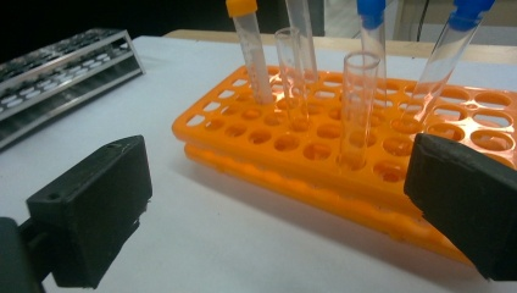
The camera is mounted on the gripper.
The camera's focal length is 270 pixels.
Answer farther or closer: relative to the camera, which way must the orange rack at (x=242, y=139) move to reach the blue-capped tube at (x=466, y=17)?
Closer.
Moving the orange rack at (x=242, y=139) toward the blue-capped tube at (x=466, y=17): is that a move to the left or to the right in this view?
Right.
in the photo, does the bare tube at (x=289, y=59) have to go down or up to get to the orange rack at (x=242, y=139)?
Down.
